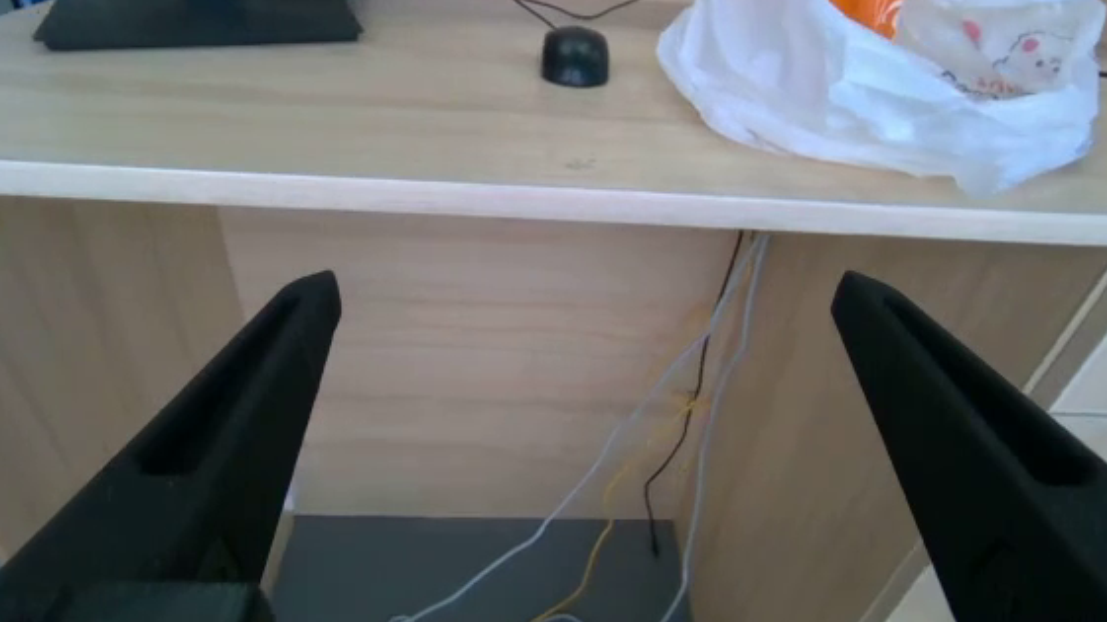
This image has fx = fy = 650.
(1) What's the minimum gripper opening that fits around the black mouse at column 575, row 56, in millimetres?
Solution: Best guess: 50 millimetres.
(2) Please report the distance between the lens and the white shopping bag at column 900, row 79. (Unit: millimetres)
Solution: The depth is 302 millimetres.
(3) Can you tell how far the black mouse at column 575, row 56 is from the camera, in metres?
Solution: Roughly 0.469 metres.
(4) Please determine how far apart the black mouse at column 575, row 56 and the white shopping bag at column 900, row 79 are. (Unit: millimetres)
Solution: Estimated: 235 millimetres.
